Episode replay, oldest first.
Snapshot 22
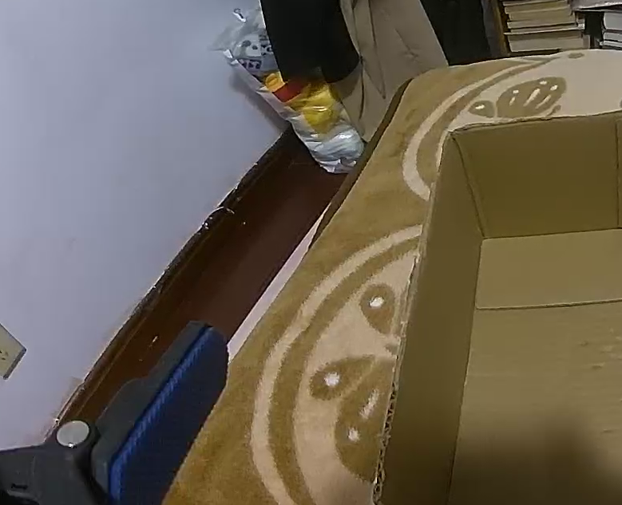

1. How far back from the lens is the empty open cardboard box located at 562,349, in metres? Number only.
0.287
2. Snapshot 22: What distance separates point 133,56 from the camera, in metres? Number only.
1.002
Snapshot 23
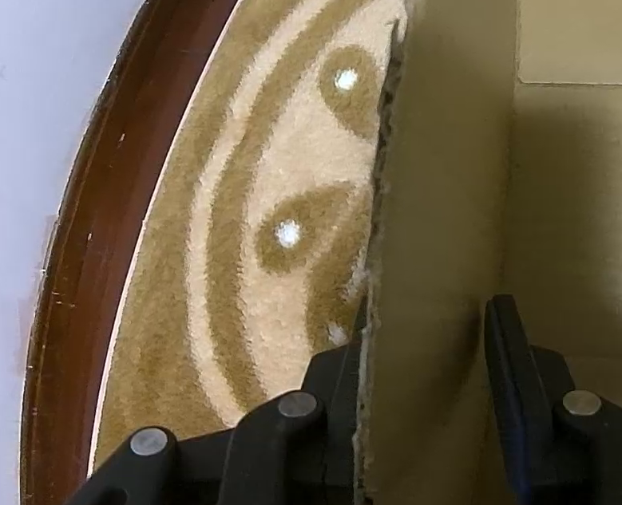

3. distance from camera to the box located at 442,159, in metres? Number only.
0.093
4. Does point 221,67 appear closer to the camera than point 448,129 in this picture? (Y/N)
N
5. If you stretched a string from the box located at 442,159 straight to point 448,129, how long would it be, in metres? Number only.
0.007
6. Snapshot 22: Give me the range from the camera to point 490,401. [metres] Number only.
0.287
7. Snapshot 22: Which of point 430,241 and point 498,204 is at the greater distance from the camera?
point 498,204
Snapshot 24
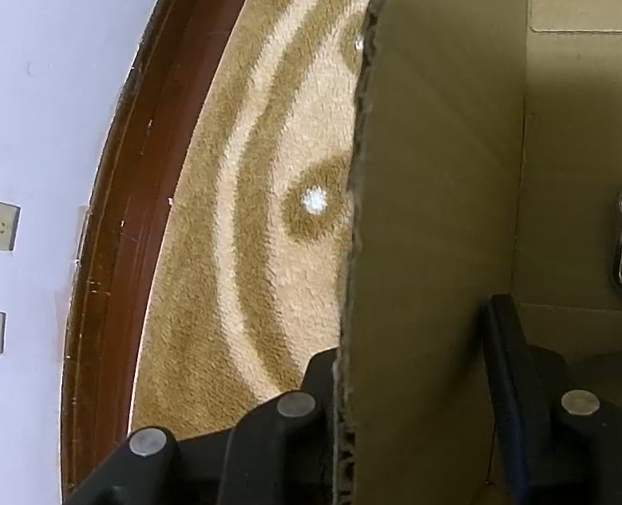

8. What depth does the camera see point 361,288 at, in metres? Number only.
0.070
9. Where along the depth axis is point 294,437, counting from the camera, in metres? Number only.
0.079
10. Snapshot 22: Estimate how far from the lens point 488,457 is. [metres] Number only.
0.264
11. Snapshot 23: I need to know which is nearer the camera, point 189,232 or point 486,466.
point 486,466
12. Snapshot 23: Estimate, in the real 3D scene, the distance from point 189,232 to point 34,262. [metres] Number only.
0.836
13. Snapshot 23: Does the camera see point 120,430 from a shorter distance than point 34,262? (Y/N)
Y
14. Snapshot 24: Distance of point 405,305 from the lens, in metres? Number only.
0.083
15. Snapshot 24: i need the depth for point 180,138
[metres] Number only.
1.025
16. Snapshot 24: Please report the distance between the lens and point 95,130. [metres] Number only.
0.928
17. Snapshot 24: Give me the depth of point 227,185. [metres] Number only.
0.253
